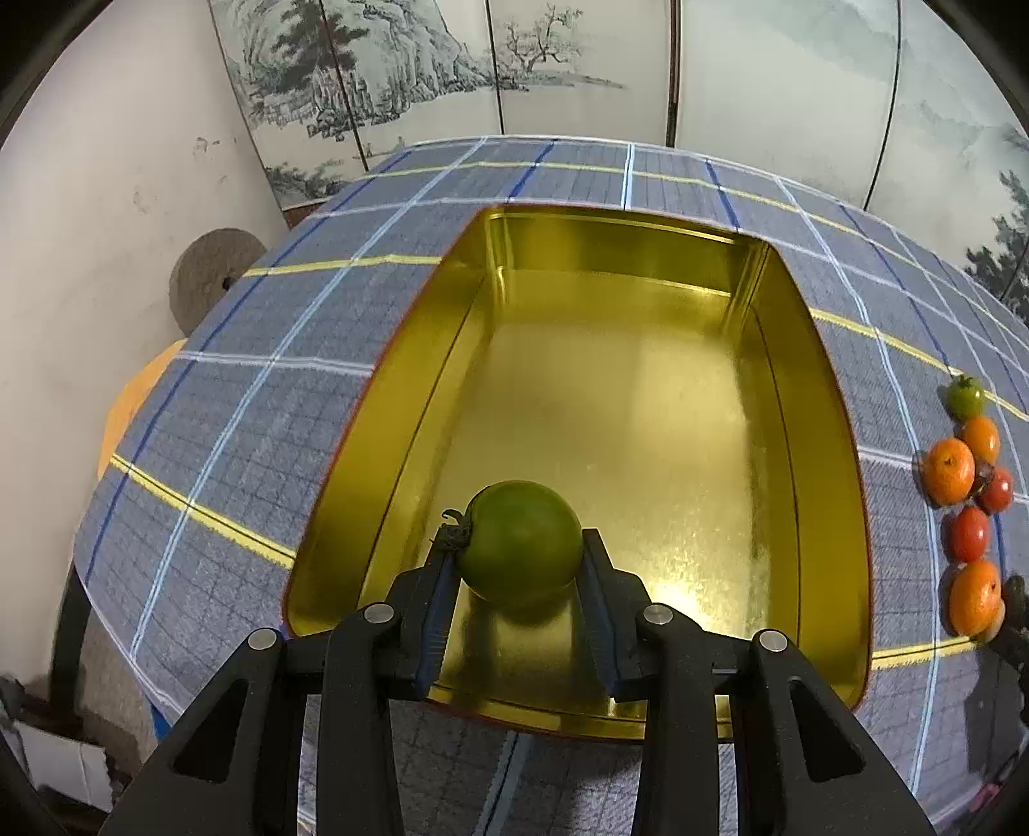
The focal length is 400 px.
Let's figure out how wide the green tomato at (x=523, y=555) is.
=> 30 millimetres
